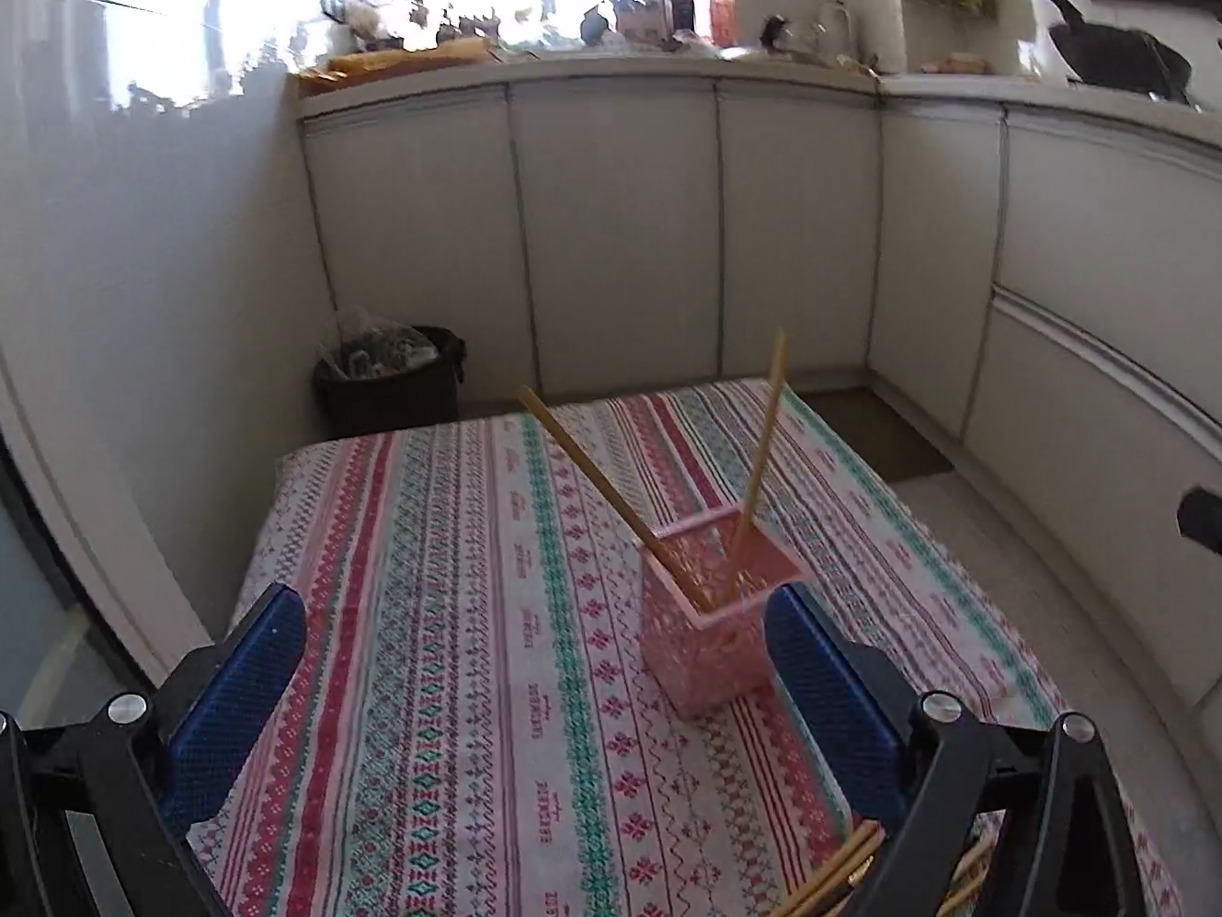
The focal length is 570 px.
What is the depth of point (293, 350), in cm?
87.1
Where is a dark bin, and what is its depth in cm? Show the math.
Pixel: (413, 397)
Endpoints: (315, 391), (462, 369)
Size in pixels = sqrt((462 - 315)^2 + (391 - 369)^2) = 149 px
Real size: about 25.9 cm
Depth = focal length * real size / size in pixels = 570 * 25.9 / 149 = 99.1 cm
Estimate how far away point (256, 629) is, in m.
0.087
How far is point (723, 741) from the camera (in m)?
0.290
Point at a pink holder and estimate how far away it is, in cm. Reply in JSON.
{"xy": [704, 659], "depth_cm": 27.4}
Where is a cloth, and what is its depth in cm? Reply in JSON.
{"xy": [474, 817], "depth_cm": 26.3}
